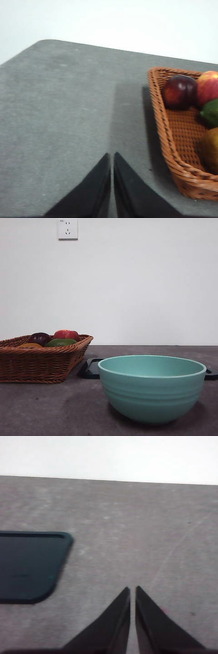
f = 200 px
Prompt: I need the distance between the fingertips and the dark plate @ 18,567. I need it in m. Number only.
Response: 0.243

